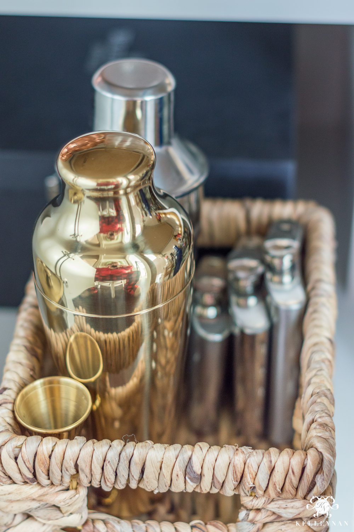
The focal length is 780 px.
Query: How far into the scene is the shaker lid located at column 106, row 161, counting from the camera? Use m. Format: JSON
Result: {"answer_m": 0.431}
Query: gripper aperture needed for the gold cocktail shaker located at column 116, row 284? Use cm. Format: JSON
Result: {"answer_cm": 8.8}
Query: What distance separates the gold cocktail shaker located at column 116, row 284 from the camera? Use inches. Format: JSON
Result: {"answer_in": 16.6}
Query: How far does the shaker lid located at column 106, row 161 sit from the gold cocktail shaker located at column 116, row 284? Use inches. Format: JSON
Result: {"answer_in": 2.7}
